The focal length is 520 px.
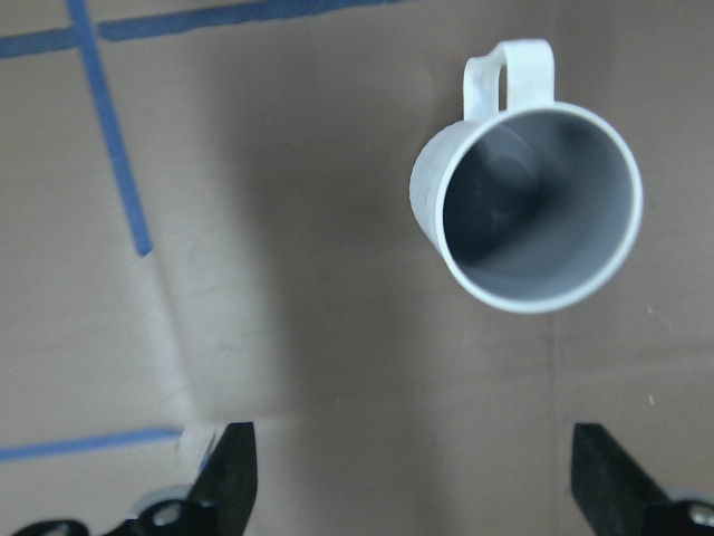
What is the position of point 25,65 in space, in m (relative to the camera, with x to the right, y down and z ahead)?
(-0.183, -0.108, 0.278)

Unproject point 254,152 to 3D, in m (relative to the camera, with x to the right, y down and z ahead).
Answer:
(-0.064, -0.065, 0.298)

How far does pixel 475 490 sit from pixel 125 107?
0.336 m

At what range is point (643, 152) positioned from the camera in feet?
1.010

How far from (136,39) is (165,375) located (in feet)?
0.654

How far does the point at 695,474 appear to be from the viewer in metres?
0.377

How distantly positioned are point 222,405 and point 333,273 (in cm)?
11.7

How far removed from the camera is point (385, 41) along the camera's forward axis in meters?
0.284

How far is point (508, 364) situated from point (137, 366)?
9.41 inches

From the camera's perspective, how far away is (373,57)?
0.938 feet

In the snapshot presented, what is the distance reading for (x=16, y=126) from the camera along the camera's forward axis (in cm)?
28.7

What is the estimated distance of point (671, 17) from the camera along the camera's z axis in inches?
11.31

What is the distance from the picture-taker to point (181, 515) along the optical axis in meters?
0.096

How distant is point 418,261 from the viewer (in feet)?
1.049

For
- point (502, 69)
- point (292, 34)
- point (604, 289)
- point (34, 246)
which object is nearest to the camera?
point (502, 69)

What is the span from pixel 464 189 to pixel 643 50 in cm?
12.5

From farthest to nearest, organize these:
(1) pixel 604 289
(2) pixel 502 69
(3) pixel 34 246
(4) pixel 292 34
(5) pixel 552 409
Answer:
(5) pixel 552 409
(1) pixel 604 289
(3) pixel 34 246
(4) pixel 292 34
(2) pixel 502 69

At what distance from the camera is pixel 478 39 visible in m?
0.286

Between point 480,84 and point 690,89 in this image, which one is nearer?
point 480,84

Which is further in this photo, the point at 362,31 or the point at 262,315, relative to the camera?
the point at 262,315

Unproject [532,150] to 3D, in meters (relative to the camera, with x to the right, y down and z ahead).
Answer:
(0.096, -0.067, 0.300)

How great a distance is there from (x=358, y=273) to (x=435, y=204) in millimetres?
112

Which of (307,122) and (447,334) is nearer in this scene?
(307,122)
